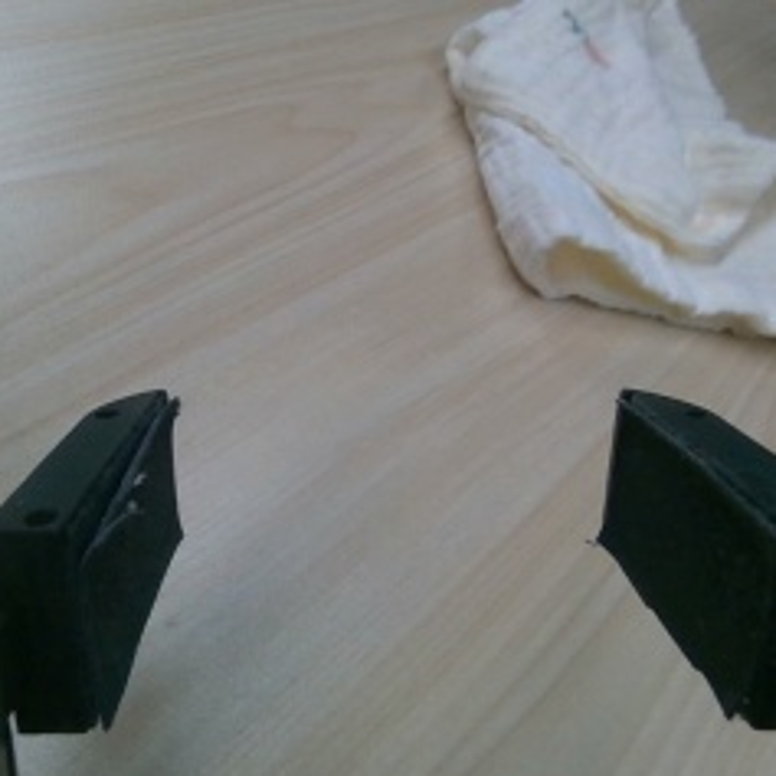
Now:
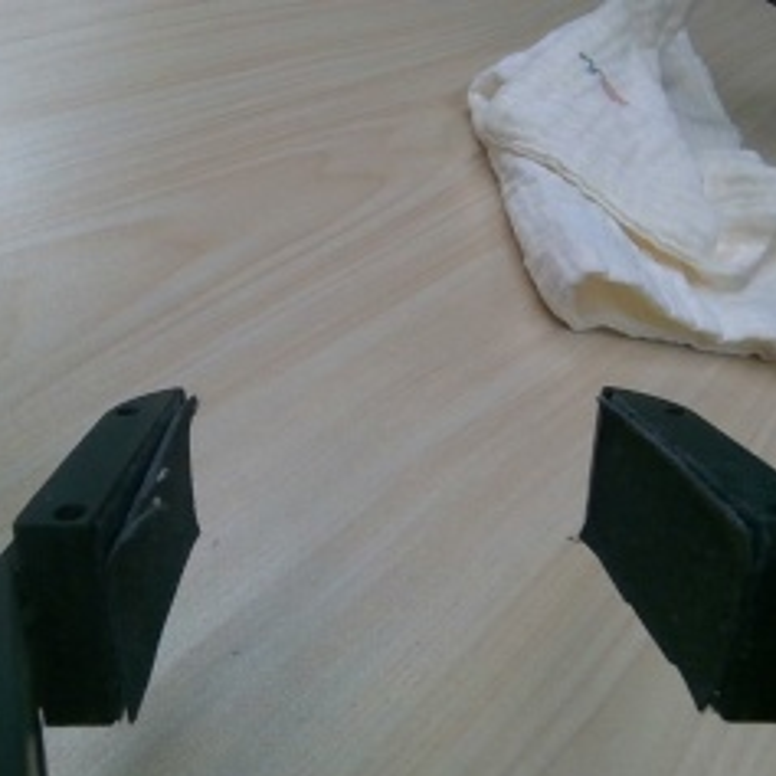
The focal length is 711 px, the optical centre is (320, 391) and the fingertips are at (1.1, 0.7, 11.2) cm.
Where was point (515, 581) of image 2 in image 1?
[472, 555]
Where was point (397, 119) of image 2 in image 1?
[372, 73]
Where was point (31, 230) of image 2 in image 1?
out of view
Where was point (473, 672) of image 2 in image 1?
[423, 648]
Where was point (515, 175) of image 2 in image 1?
[491, 135]
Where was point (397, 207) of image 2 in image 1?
[367, 164]
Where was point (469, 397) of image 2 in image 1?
[433, 363]
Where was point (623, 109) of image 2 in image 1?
[606, 72]
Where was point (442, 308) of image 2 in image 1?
[408, 270]
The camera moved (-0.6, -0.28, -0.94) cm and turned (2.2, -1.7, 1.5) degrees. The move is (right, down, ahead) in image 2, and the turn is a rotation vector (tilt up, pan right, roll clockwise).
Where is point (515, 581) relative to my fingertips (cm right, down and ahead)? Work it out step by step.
Same point in image 1: (472, 555)
Lens distortion: small
With the camera's turn undone = (472, 555) rotated by (-2.2, 1.7, -1.5) degrees = (500, 581)
Disparity in x = 500 − 515 = -15 px
Pixels from centre = 500 − 320 = 180 px
Depth = (focal length × move right − pixels from centre × move ahead) ÷ disparity = (711 × (-0.6) − 180 × (-0.94)) ÷ (-15) = (-426.6 − (-169.2)) ÷ (-15) = -257.4 ÷ (-15) = 17.2 cm
Right of the camera = (x − centre x) × depth ÷ focal length = (515 − 320) × 17.2 ÷ 711 = 4.7 cm
Down from the camera = (y − centre y) × depth ÷ focal length = (581 − 391) × 17.2 ÷ 711 = 4.6 cm
From the fingertips = (right, down, depth) − fingertips = (4.7, 4.6, 17.2) − (1.1, 0.7, 11.2) = (3.6, 3.9, 6.0) cm
If I closed now, would that point be between the fingertips? no
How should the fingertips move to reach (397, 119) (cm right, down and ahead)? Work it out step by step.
Same point in image 1: (372, 73)
Lens distortion: small
With the camera's turn undone = (372, 73) rotated by (-2.2, 1.7, -1.5) degrees = (384, 103)
Disparity in y = 103 − 119 = -16 px
Pixels from centre = 103 − 391 = -288 px
Depth = (focal length × move down − pixels from centre × move ahead) ÷ disparity = (711 × (-0.28) − (-288) × (-0.94)) ÷ (-16) = (-199.08 − 270.72) ÷ (-16) = -469.8 ÷ (-16) = 29.4 cm
Right of the camera = (x − centre x) × depth ÷ focal length = (397 − 320) × 29.4 ÷ 711 = 3.2 cm
Down from the camera = (y − centre y) × depth ÷ focal length = (119 − 391) × 29.4 ÷ 711 = -11.2 cm
From the fingertips = (right, down, depth) − fingertips = (3.2, -11.2, 29.4) − (1.1, 0.7, 11.2) = (2.1, -11.9, 18.2) cm
If I closed now, would that point be between the fingertips? no
